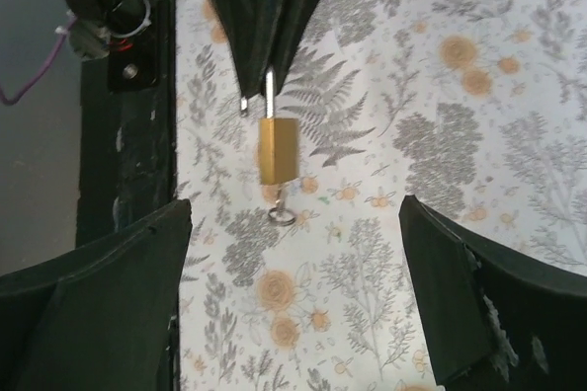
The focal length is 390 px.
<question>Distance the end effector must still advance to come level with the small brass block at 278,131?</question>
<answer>4.3 centimeters</answer>
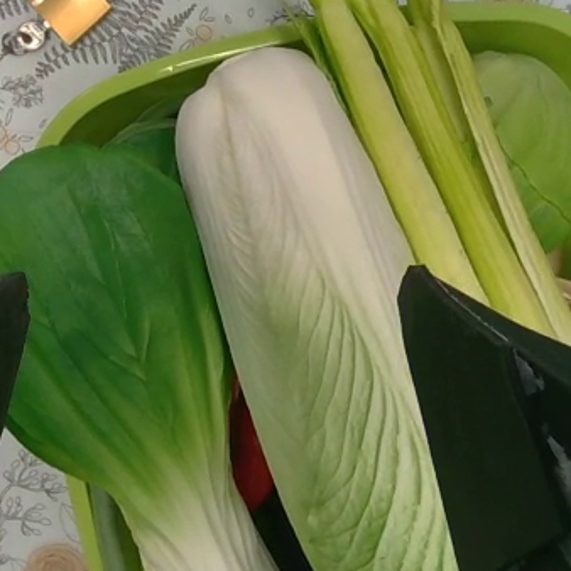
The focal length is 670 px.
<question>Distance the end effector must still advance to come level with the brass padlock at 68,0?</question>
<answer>22.0 centimeters</answer>
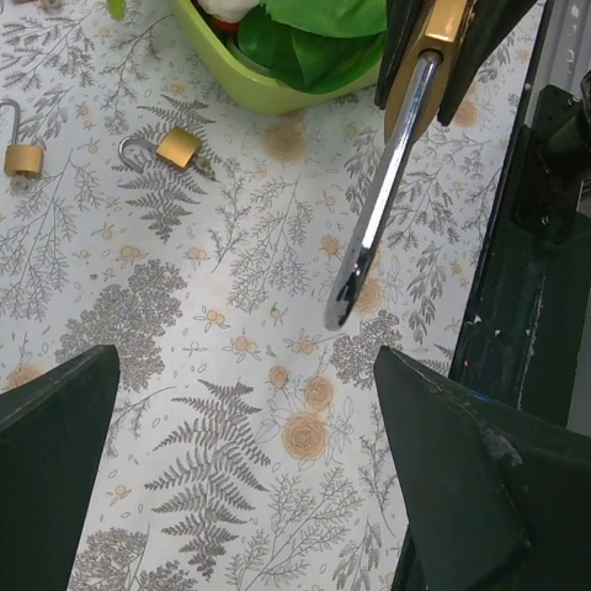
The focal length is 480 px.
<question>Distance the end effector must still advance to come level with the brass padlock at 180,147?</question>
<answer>32.3 centimeters</answer>
